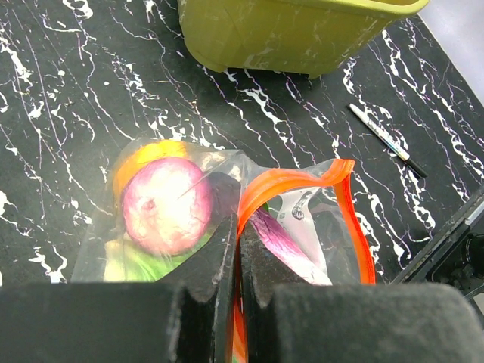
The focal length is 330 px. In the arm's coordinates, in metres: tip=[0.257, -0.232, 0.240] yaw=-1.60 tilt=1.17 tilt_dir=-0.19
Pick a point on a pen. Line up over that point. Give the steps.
Pen: pixel (376, 128)
Spot straight below the gripper: (169, 254)
Gap right in the image ≈ 0.296 m
Gap up in the image ≈ 0.192 m
Image right, in the arm's axes = (cos(yaw), sin(yaw)) = (cos(-1.60), sin(-1.60)) = (-0.029, -1.000)
Image up, in the arm's axes = (-sin(yaw), cos(yaw)) = (1.000, -0.029)
Move = gap right × image right + gap up × image up = 0.296 × (-0.029, -1.000) + 0.192 × (1.000, -0.029) = (0.183, -0.302) m
New position = tip + move = (0.257, -0.232) + (0.183, -0.302) = (0.440, -0.534) m
Length of the move = √(0.183² + (-0.302)²) = 0.353 m
Lined up to begin with (within 0.02 m)? 0.353 ≥ 0.02, so no
